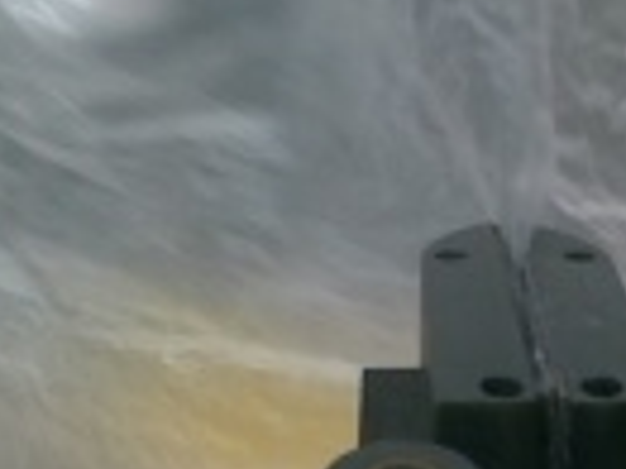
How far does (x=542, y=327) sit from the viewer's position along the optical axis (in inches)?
3.58

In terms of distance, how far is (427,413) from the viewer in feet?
0.279

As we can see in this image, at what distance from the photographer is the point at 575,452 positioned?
3.07 inches

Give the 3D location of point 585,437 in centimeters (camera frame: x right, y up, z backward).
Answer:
(2.1, -1.6, -7.8)

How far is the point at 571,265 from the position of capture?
107mm

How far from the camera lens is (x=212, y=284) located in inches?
7.25

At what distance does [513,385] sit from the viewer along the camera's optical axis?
0.271ft

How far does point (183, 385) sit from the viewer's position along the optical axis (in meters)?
0.184

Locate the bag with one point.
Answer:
(121, 155)

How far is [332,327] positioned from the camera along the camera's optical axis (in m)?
0.173
